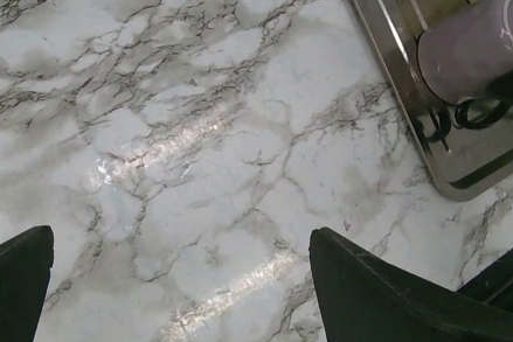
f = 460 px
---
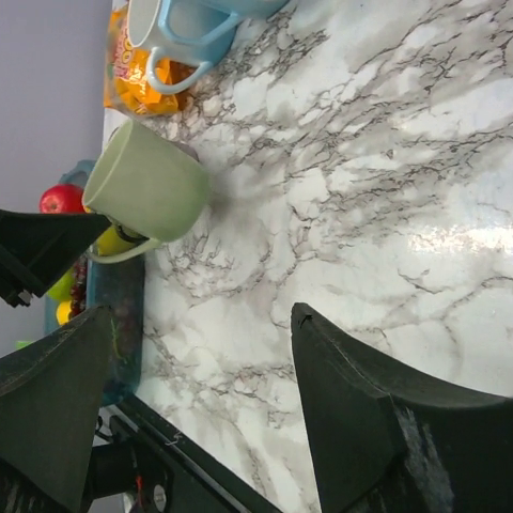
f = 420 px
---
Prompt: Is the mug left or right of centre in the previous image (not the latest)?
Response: right

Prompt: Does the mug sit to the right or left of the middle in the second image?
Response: left

